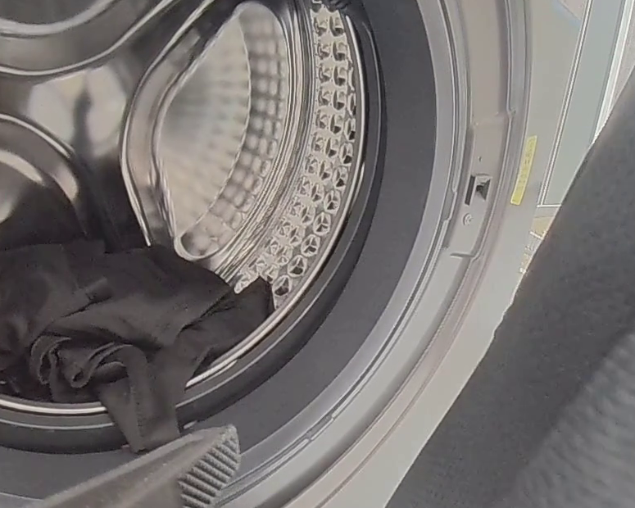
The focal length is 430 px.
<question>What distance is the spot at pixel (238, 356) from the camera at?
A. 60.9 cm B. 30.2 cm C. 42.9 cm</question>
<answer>B. 30.2 cm</answer>
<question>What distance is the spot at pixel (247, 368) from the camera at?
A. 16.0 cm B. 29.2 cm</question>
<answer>B. 29.2 cm</answer>
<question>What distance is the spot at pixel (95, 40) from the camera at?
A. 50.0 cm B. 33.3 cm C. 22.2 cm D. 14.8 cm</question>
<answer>B. 33.3 cm</answer>
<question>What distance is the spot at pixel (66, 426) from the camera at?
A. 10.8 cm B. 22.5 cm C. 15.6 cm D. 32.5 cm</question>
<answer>B. 22.5 cm</answer>
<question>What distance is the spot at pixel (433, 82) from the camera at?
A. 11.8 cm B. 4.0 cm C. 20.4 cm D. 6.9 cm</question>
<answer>C. 20.4 cm</answer>
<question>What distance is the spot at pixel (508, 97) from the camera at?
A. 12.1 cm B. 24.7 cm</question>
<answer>B. 24.7 cm</answer>
